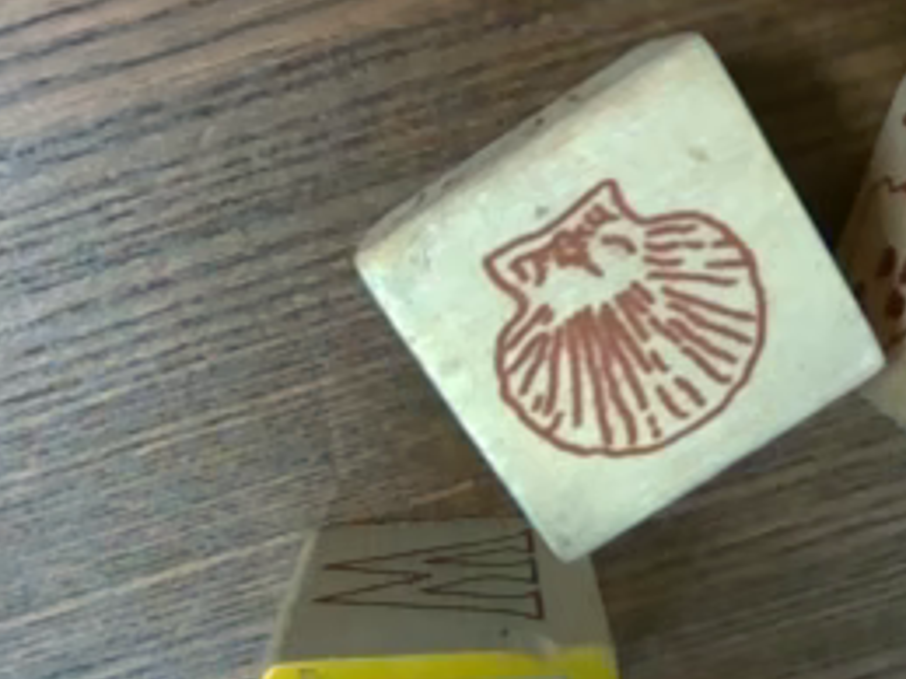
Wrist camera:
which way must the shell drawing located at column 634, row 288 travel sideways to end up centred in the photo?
left
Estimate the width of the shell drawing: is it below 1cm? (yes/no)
no
